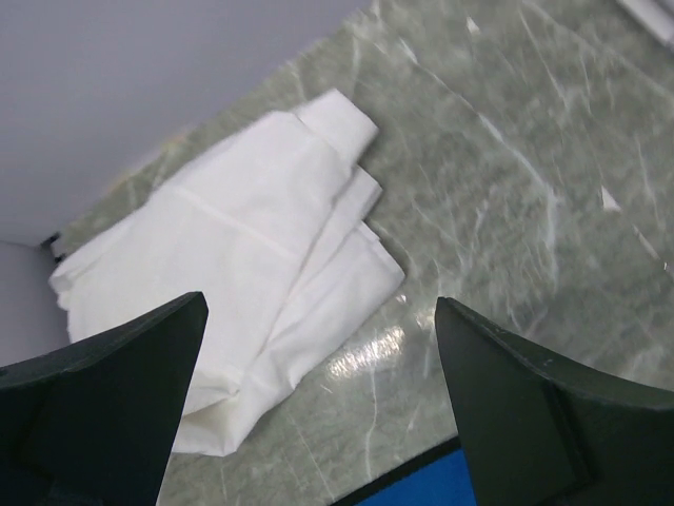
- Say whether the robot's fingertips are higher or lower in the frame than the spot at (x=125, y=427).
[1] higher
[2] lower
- 1
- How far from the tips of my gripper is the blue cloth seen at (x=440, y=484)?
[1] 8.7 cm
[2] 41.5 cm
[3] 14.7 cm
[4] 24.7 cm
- 4
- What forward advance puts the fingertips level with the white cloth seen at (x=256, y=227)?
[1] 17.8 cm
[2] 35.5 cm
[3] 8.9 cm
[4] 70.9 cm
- 1
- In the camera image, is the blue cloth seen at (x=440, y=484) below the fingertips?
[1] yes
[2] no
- 1
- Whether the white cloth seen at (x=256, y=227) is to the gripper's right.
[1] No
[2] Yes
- 1
